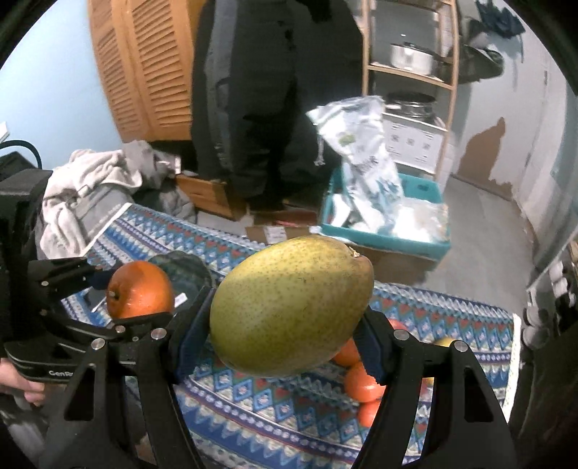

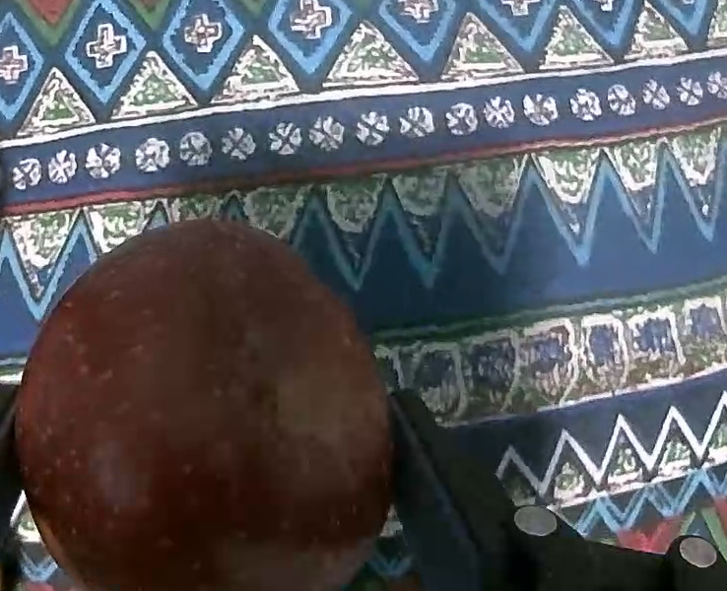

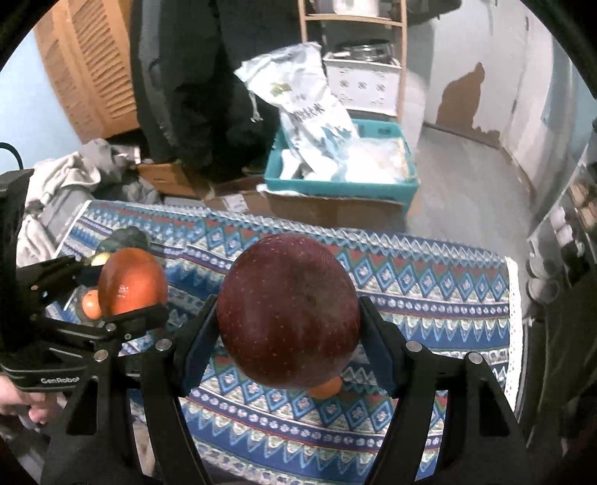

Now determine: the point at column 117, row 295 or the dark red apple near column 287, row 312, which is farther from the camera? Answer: The point at column 117, row 295
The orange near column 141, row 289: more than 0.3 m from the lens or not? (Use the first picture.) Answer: No
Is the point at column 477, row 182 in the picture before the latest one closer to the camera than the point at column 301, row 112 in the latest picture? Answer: Yes
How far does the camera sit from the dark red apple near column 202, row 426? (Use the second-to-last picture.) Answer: 0.083 m
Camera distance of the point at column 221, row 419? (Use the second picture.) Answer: 0.084 m
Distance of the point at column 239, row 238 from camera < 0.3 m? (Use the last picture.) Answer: No
